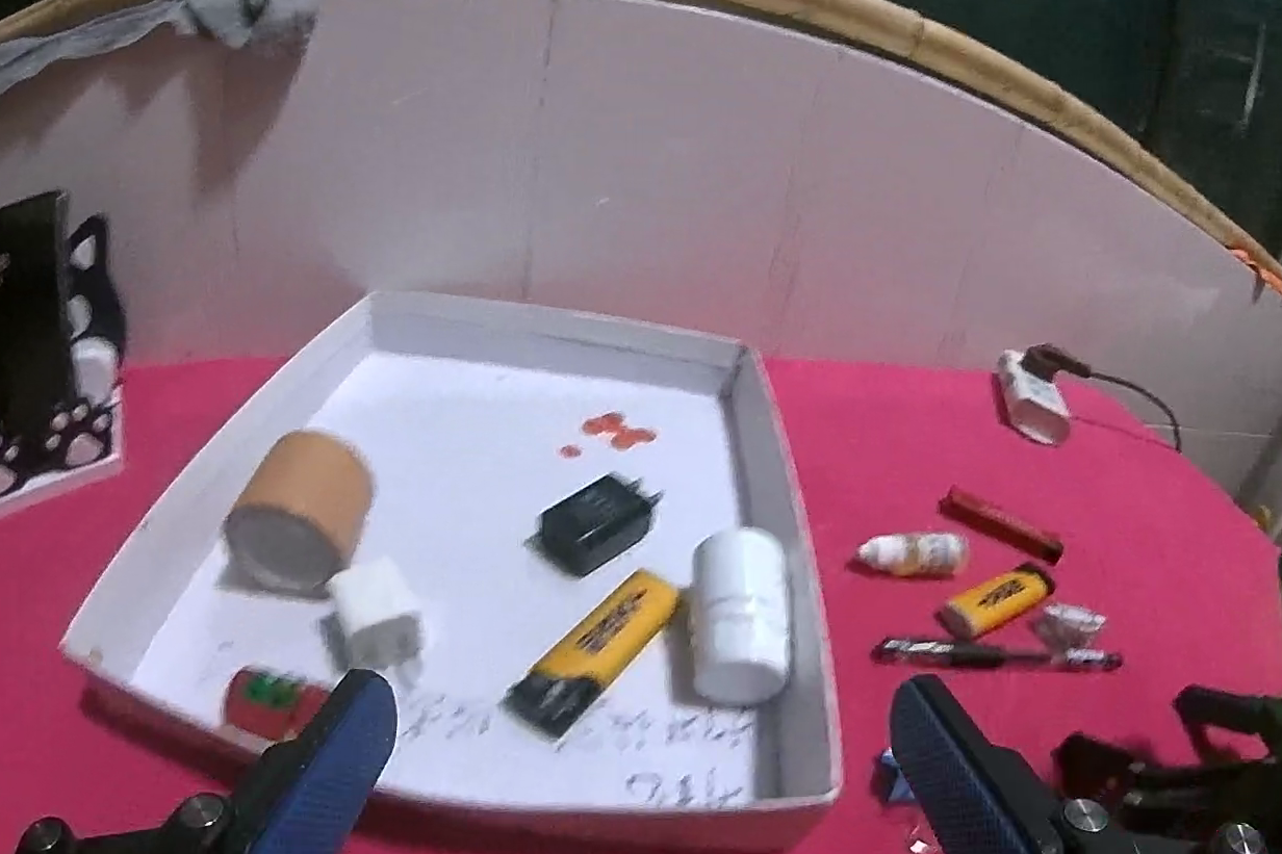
After a horizontal flip of the picture, which one should I tell a viewer is the rightmost, the white plug adapter or the yellow-and-black lighter? Answer: The white plug adapter.
Would tapping the white plug adapter from the left move it closer to the middle of the image? Answer: Yes.
If you crop this photo from the bottom edge upward, is the black charger block at (592, 519) the last of the two to be cut away, compared with the yellow-and-black lighter? Answer: Yes.
If only the left half of the picture were blacked out, would the brown cardboard cylinder at (301, 514) be mostly blacked out too? Answer: Yes.
Printed on a clear overhead transparency and flipped over, which side of the brown cardboard cylinder at (301, 514) would the black charger block at (592, 519) show up on, left or right? Answer: Left.
